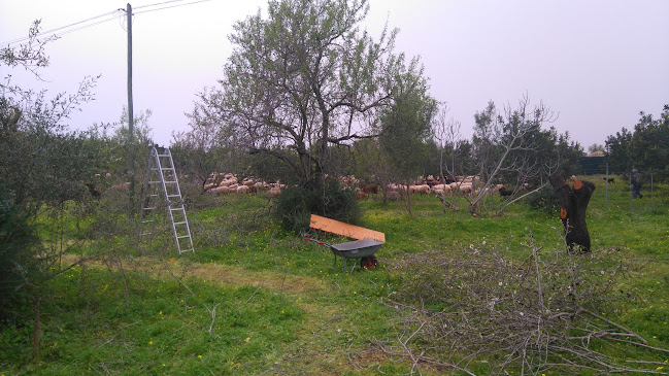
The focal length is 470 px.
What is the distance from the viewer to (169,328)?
555 centimetres

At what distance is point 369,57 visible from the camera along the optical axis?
40.5 ft

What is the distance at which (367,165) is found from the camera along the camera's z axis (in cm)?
1689

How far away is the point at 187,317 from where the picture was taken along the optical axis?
5.96 m

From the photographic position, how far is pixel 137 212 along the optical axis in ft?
29.3

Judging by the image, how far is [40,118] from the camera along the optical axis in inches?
216

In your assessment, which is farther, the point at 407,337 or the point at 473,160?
the point at 473,160

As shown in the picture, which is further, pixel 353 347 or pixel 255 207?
pixel 255 207

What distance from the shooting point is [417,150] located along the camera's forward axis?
14.0m

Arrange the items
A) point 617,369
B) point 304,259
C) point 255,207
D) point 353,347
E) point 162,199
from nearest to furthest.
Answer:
point 617,369 < point 353,347 < point 304,259 < point 162,199 < point 255,207

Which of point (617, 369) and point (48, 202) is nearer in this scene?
point (617, 369)

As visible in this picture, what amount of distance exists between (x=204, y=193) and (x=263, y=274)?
469 inches

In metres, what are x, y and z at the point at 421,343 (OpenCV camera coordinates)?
(0.94, 1.70, 5.12)

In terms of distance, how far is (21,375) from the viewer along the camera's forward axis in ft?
14.4

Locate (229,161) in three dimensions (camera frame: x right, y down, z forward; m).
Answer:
(-3.24, -0.83, 14.48)

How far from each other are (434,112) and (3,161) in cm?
1258

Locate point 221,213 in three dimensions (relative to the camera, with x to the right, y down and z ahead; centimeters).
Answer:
(-381, 87, 1578)

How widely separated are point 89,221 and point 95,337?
143 centimetres

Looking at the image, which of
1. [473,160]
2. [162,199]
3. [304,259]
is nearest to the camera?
[304,259]

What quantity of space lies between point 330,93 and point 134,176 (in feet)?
17.7

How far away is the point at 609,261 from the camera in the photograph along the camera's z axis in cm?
651

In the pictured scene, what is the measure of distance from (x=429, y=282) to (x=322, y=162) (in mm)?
6641

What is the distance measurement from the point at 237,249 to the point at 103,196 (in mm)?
4305
